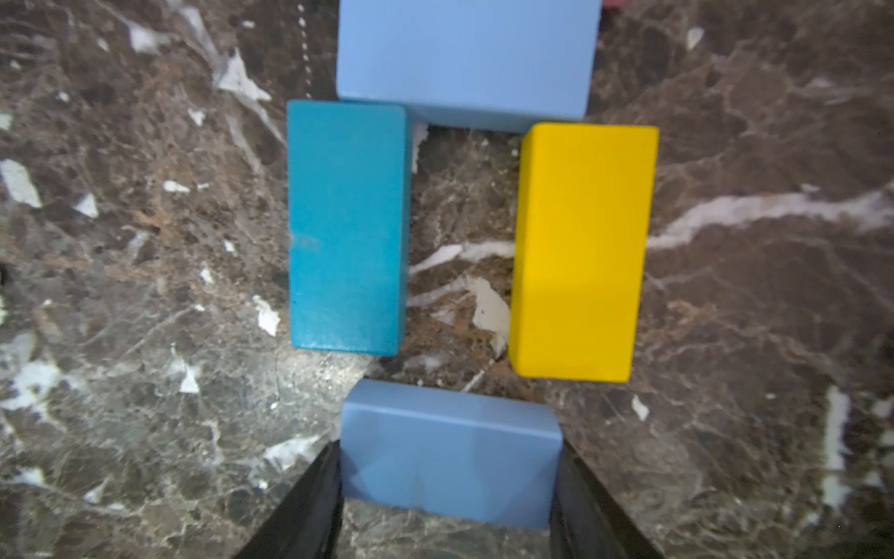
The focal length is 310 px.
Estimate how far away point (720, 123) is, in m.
0.088
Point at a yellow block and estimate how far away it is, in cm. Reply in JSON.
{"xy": [588, 166], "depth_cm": 7.7}
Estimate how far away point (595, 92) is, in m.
0.088
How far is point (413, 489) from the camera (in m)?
0.088
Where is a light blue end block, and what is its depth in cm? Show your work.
Position in the image: (445, 453)
Edges: (341, 437), (556, 470)
Span in the image = √((556 − 341)² + (470 − 437)²) = 218 px
True span ≈ 5.9 cm
Distance from the camera = focal length × true span / span in the image = 310 × 5.9 / 218 = 8.4 cm
